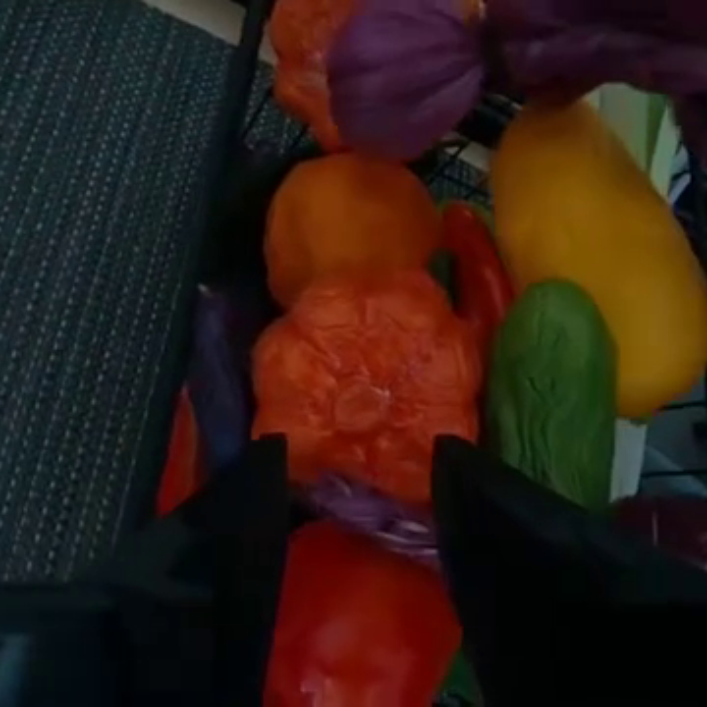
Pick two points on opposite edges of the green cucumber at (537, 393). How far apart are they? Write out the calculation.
Physical size: about 3.6 cm
Edge pixels: (488, 393), (615, 393)
Apparent size = 615 - 488 = 127 px
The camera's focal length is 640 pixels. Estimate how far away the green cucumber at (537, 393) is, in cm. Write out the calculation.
Depth = focal length * physical size / apparent size = 640 * 3.6 / 127 = 18.1 cm
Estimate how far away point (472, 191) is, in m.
0.40
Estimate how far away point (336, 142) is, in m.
0.24
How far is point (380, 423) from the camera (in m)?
0.18
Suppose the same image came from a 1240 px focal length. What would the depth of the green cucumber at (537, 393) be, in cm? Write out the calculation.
Depth = focal length * physical size / apparent size = 1240 * 3.6 / 127 = 35.1 cm
